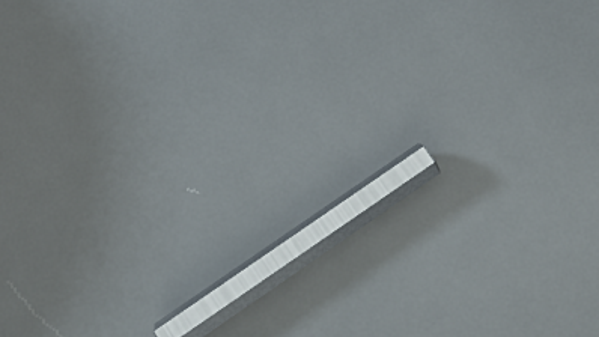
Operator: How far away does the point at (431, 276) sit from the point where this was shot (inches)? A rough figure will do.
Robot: 6
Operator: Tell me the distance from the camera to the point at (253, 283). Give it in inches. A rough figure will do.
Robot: 6
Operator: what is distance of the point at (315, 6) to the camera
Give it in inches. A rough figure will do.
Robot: 6
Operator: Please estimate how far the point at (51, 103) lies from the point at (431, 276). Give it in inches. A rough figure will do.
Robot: 3
